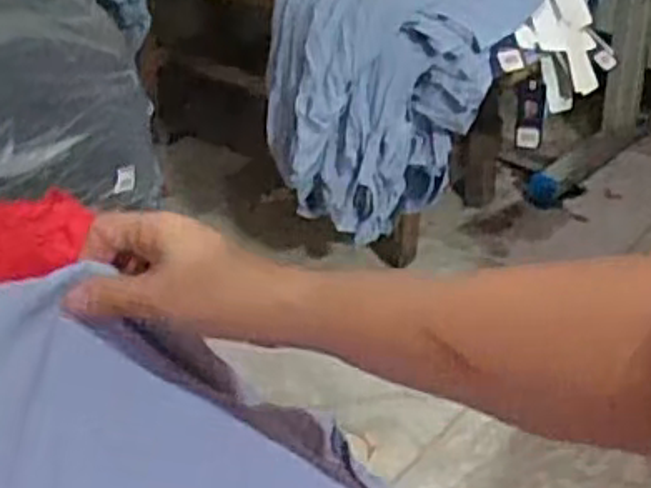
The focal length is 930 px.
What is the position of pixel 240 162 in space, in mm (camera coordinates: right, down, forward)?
(-163, -165, 1854)

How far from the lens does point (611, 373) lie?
1.360 feet

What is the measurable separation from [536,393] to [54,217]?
1.249 feet

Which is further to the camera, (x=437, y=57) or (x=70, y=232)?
(x=437, y=57)

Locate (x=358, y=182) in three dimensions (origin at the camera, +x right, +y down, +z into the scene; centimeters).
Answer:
(5.7, -10.3, 151.2)

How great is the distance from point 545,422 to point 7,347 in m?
0.252

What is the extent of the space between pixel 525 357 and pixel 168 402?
175 mm

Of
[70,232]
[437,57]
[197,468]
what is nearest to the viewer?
[197,468]

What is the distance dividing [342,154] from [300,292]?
102.7cm

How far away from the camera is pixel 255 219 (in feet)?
6.080

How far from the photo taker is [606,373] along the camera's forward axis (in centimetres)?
41.5

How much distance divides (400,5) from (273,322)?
3.527 ft

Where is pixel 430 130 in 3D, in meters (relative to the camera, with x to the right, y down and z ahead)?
(0.174, -0.187, 1.500)

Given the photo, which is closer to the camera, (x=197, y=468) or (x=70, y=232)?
(x=197, y=468)

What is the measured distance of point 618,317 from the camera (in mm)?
413

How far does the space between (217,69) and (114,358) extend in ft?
5.201

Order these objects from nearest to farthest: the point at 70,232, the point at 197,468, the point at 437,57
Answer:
the point at 197,468, the point at 70,232, the point at 437,57

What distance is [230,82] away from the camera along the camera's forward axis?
2.037 meters

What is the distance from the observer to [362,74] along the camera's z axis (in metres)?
1.432

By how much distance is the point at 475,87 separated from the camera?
4.608 ft

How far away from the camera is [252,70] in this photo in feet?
6.468

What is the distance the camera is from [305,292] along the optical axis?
0.462 m

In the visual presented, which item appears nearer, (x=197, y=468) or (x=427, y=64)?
(x=197, y=468)
